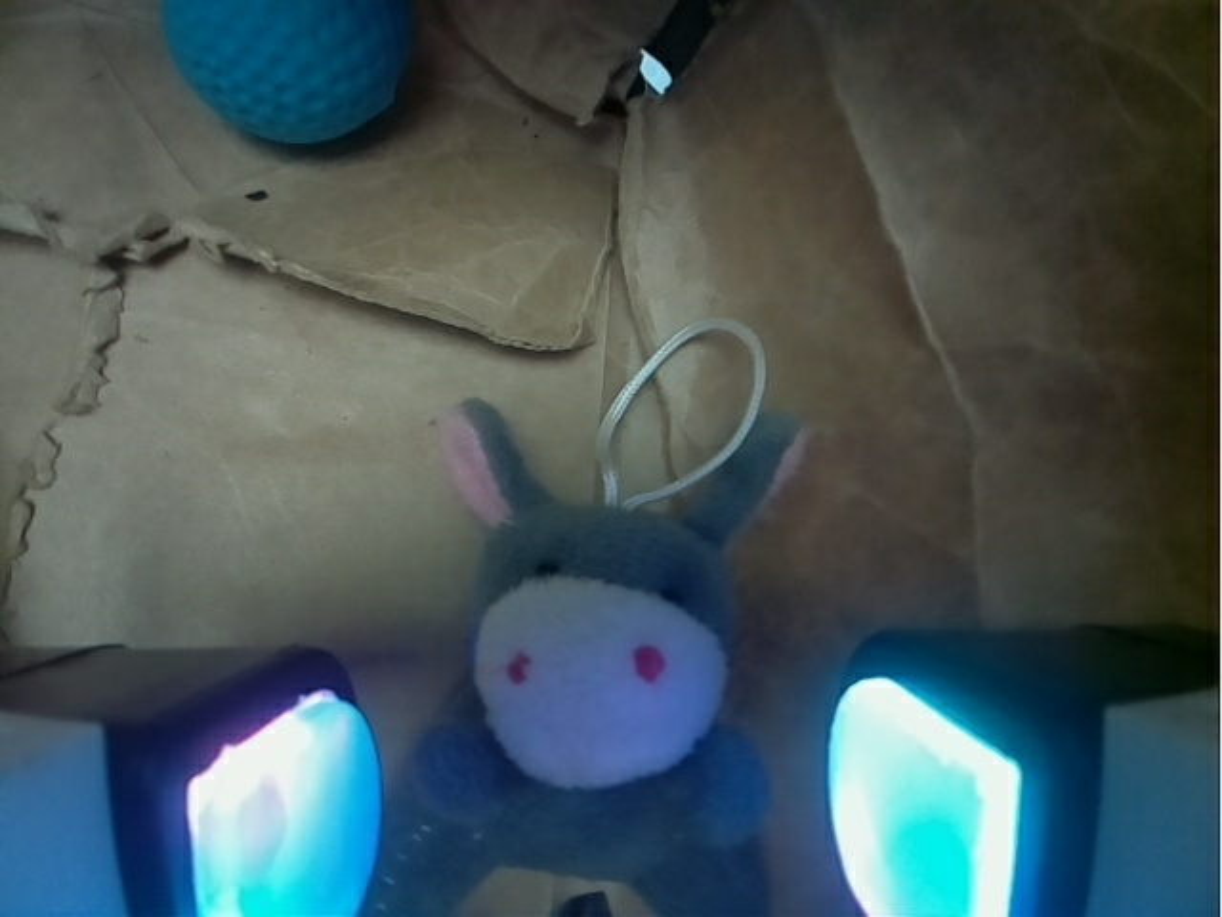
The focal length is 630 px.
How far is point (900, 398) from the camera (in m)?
0.082
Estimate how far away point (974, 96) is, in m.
0.063
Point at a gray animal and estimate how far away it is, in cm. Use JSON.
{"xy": [585, 669], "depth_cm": 7.1}
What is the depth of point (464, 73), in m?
0.123
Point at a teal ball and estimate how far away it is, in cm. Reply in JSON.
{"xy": [285, 67], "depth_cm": 9.1}
